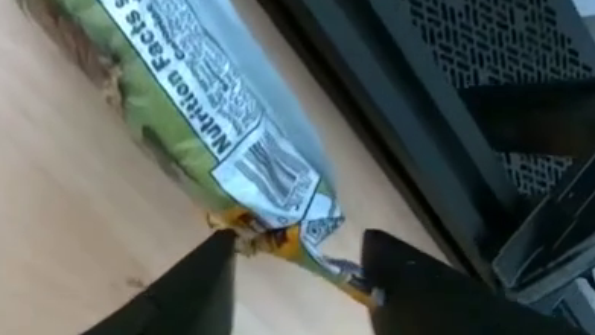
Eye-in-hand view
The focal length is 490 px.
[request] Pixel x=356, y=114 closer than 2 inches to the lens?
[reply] No
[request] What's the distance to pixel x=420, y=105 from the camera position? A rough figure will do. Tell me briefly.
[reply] The picture puts pixel x=420, y=105 at a depth of 6 inches.
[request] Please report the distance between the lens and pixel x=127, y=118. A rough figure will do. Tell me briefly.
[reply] From the lens, pixel x=127, y=118 is about 4 inches away.
